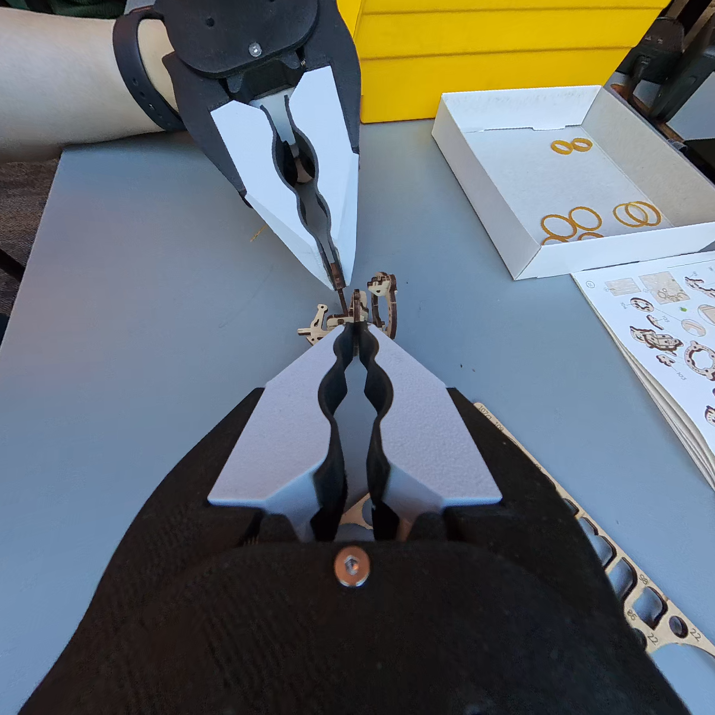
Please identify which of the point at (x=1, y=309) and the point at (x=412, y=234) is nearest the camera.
The point at (x=412, y=234).
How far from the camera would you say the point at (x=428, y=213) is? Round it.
Around 10 inches.
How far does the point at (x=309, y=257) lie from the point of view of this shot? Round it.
Around 6 inches.
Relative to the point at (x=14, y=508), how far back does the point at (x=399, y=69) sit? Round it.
Around 5 inches.
